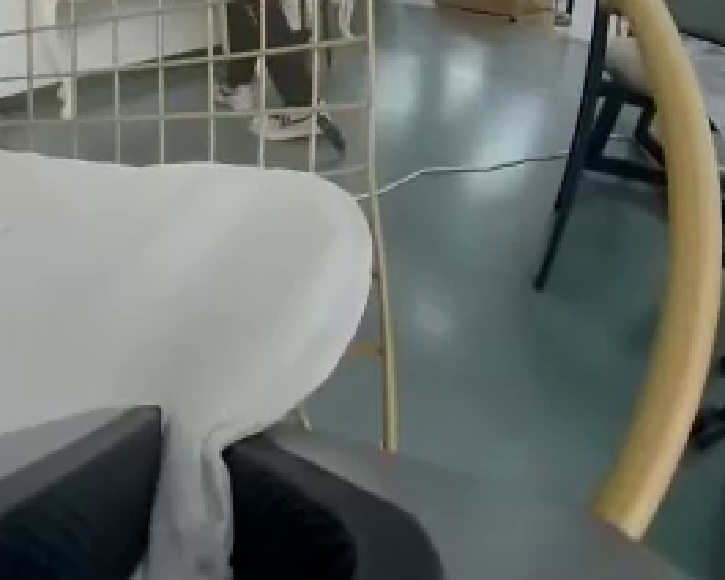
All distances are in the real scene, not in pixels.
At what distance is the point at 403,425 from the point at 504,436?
15.5cm

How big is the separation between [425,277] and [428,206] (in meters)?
0.26

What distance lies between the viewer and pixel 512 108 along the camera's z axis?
1612 millimetres

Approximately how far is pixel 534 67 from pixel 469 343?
1.90 meters

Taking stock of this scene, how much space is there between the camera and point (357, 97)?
166.4cm

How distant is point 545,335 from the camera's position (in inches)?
32.20

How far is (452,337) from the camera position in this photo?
30.95 inches

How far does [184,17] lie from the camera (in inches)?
65.75

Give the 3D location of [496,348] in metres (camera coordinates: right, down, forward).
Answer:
(0.236, 0.103, 0.782)

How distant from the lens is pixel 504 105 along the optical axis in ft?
5.33

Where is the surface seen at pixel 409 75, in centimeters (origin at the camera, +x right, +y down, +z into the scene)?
(26.8, -96.9, 185.6)

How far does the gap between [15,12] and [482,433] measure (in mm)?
2212

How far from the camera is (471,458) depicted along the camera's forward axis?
63.0 cm

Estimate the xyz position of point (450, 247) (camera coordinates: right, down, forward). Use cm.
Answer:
(19.3, -9.0, 96.5)

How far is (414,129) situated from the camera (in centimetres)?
139.7

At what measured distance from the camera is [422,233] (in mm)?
989
